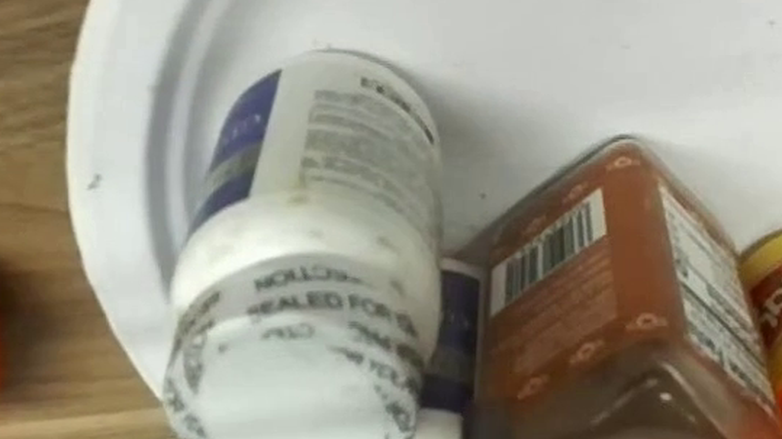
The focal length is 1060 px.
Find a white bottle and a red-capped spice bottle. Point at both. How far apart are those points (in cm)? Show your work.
White bottle: pixel (305, 274), depth ≈ 16.0 cm
Red-capped spice bottle: pixel (620, 339), depth ≈ 17.5 cm
Difference in the image plane ≈ 5.1 cm
Depth difference = 17.5 - 16.0 = 1.5 cm
Total distance = sqrt(difference in the image plane^2 + depth difference^2) = sqrt(5.1^2 + 1.5^2) = 5.3 cm
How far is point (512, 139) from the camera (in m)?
0.228
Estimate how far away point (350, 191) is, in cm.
17.5
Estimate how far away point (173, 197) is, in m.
0.222
